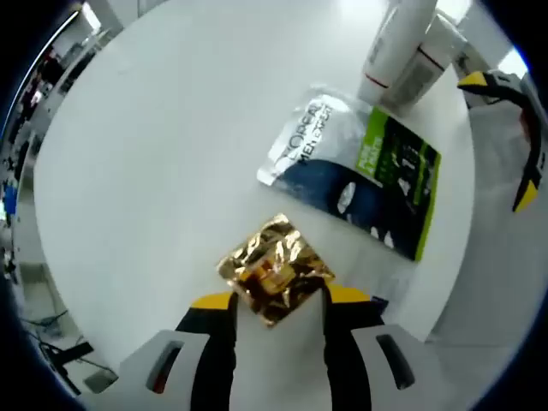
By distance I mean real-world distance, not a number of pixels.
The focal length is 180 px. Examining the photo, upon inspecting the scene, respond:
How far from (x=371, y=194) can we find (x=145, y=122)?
0.770 ft

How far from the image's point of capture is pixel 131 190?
133 millimetres

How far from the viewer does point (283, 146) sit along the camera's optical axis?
0.136m

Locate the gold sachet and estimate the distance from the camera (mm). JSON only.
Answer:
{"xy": [274, 267], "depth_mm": 122}

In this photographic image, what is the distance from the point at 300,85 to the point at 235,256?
16.2 centimetres

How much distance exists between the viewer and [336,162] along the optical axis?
0.432 feet

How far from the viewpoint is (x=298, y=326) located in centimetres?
11.6

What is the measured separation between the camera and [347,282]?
120 mm

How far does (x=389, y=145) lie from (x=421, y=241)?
92 millimetres

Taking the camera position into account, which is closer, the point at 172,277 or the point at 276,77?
the point at 172,277

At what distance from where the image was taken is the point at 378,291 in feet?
0.389

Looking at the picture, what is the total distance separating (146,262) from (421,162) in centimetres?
27.2

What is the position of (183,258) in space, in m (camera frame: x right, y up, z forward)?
(-0.074, -0.042, 0.124)

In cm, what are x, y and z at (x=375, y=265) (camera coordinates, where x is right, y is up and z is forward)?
(7.6, -4.8, 12.2)

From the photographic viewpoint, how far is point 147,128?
0.472 feet

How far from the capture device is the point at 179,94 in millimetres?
149
